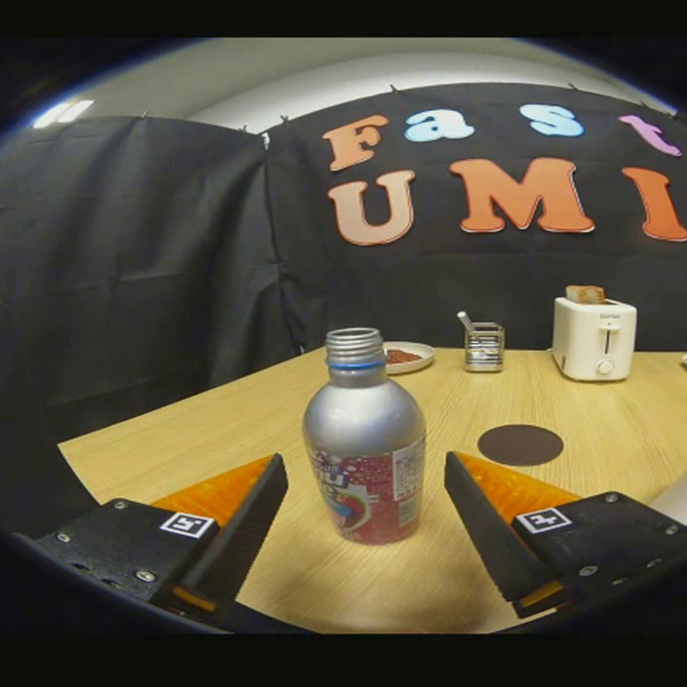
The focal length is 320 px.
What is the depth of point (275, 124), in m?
1.047
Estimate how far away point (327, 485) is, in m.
0.175
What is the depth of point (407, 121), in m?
0.774
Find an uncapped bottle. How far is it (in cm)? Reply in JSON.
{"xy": [365, 443], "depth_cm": 15.8}
